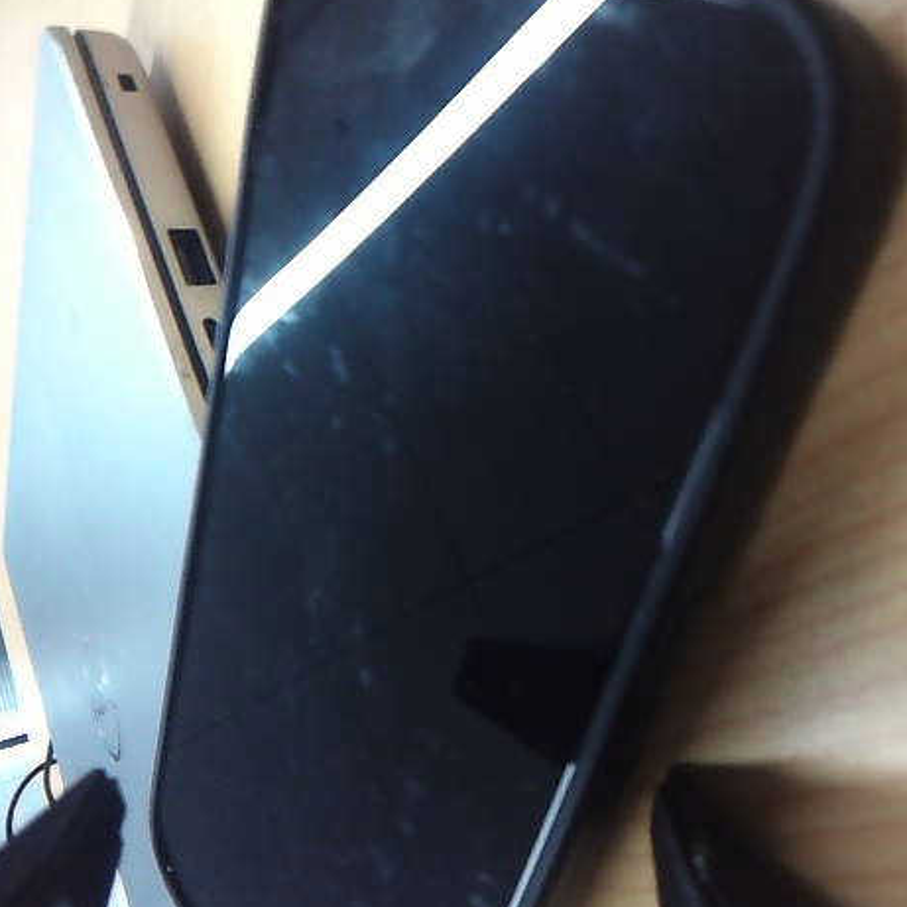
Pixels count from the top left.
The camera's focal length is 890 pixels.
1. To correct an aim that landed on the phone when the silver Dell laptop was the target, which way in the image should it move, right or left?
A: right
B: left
B
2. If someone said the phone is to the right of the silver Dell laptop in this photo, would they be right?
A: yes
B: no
A
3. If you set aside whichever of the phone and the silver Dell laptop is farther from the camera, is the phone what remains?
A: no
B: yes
B
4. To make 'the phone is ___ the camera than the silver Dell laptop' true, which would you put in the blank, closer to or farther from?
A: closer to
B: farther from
A
